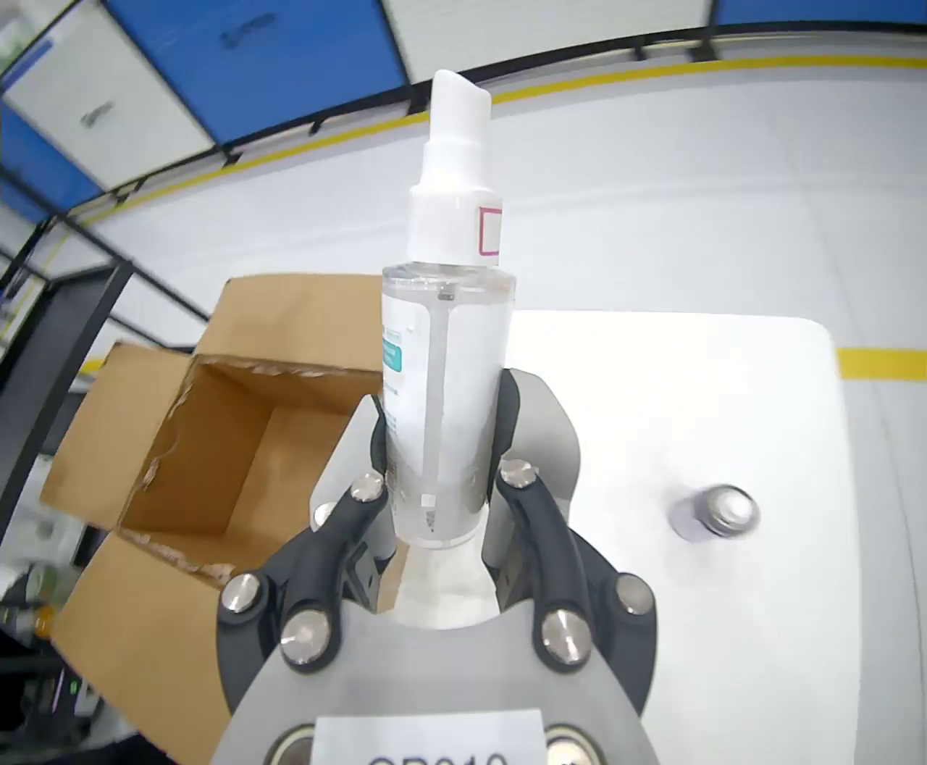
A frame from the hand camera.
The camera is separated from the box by 0.481 m.
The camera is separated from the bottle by 0.096 m.
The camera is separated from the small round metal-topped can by 0.287 m.
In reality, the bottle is 0.036 m wide.
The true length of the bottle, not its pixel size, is 0.140 m.
